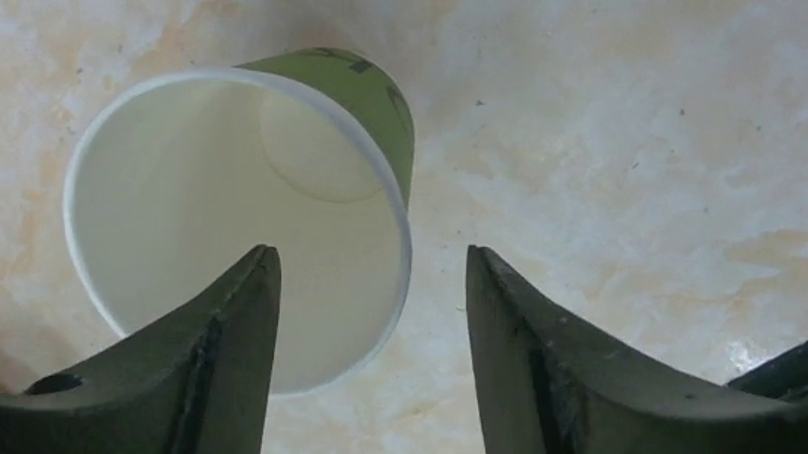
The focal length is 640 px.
(1) If the hand keeps moving straight where it points, how far until the fingertips are level with the cup near 249,154? (Unit: centimetres) Format: JSON
Solution: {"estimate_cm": 8.4}
(2) I need to center on the cup near 249,154. Shift left or right? Format: JSON
Solution: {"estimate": "left"}
